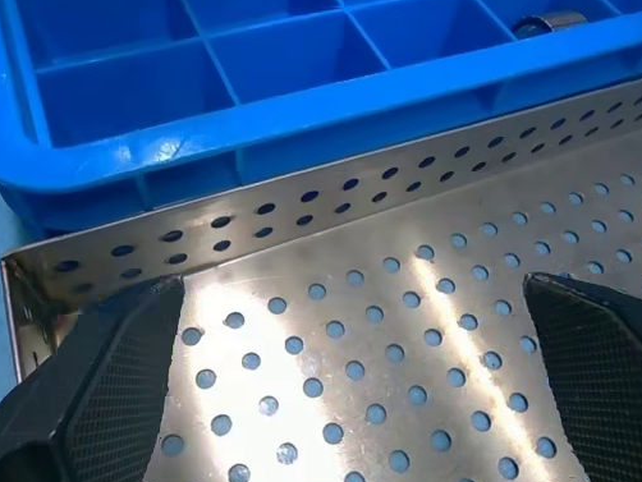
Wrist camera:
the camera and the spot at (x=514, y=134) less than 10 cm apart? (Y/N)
N.

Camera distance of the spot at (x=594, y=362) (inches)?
Approximately 3.3 in.

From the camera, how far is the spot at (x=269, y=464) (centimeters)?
Approximately 15.1 cm.

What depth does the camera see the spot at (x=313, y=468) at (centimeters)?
Approximately 15.2 cm.

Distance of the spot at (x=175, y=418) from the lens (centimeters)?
Approximately 15.3 cm.

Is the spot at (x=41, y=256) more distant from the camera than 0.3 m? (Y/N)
N.

